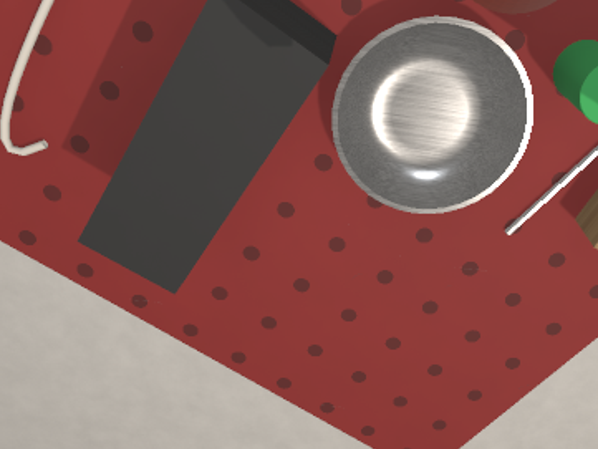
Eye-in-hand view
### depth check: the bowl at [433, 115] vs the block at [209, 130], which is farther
bowl

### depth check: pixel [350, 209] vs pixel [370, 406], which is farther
pixel [370, 406]

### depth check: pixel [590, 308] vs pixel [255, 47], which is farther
pixel [590, 308]

